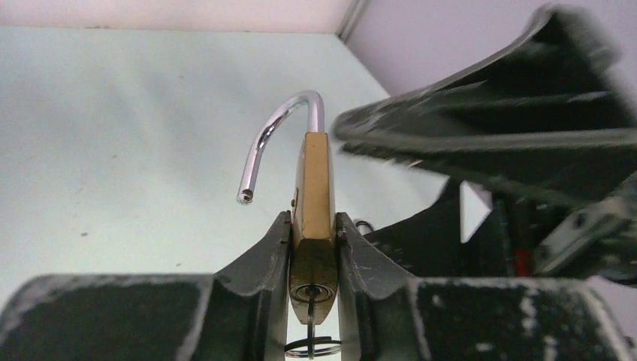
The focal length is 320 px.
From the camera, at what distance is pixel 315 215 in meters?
0.10

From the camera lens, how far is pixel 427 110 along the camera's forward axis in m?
0.10

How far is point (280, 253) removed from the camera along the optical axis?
0.10 metres

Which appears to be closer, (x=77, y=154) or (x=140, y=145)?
(x=77, y=154)

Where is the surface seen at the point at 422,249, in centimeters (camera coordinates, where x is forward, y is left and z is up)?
(17.6, -5.5, -3.7)

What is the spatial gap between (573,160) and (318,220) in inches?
3.02

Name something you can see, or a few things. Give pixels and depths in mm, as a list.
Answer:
- key [312,304]: 123 mm
- brass padlock [312,189]: 110 mm

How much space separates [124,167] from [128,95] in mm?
126

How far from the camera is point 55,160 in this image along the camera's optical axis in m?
0.35

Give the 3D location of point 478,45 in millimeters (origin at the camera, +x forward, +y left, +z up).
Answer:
(637, -312, 269)

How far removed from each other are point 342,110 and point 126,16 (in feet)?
1.31

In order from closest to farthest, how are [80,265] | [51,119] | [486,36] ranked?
1. [80,265]
2. [51,119]
3. [486,36]

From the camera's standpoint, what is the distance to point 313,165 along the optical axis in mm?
117

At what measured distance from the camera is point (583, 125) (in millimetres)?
98

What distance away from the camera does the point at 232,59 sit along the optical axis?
591mm

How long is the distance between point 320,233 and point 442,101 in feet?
0.20

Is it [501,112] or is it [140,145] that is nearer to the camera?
[501,112]

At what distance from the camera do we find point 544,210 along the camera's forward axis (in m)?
0.15
